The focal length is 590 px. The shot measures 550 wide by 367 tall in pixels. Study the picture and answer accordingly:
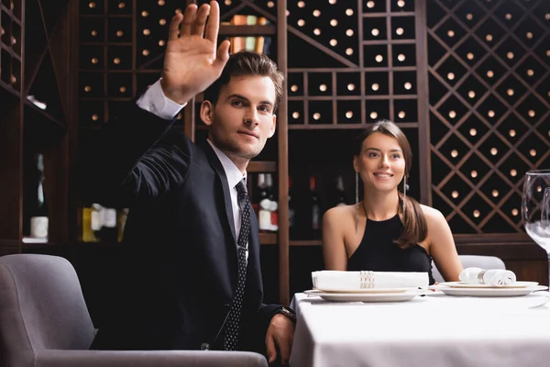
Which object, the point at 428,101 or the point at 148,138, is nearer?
the point at 148,138

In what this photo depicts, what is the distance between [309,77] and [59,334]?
2.17m

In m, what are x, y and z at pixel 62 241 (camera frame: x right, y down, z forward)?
(-1.04, 0.29, 2.88)

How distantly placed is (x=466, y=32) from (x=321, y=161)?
1072 mm

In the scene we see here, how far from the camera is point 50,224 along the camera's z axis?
2912 mm

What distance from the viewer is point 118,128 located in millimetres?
987

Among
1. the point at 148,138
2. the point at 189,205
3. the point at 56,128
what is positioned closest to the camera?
the point at 148,138

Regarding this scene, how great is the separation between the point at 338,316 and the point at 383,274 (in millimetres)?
256

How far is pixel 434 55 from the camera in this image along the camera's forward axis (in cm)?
325

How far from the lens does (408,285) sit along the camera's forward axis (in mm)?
1074

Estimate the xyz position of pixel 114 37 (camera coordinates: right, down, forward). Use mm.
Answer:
(-868, -788, 3166)

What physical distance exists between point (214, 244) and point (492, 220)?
7.84 feet

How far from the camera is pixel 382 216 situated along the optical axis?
7.74ft

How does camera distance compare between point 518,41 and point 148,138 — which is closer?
point 148,138

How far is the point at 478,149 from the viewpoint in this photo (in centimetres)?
323

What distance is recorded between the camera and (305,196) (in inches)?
129

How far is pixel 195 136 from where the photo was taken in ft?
9.85

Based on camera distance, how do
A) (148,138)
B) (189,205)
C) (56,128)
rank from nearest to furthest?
(148,138), (189,205), (56,128)

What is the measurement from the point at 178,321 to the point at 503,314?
655 mm

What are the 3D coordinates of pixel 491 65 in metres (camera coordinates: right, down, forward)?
(1.20, -0.65, 3.26)

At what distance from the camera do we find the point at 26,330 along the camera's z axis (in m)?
1.09

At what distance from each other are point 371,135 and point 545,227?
1.41 metres
